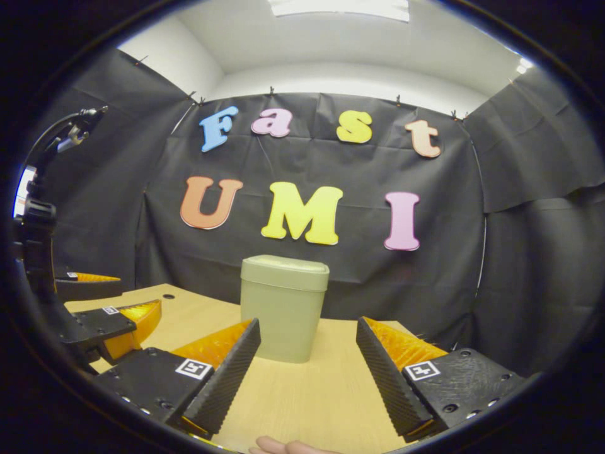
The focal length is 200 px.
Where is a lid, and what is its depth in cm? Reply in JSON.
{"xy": [292, 273], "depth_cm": 41.3}
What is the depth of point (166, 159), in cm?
86.5
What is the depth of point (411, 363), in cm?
7.3
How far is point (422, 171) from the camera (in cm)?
84.7
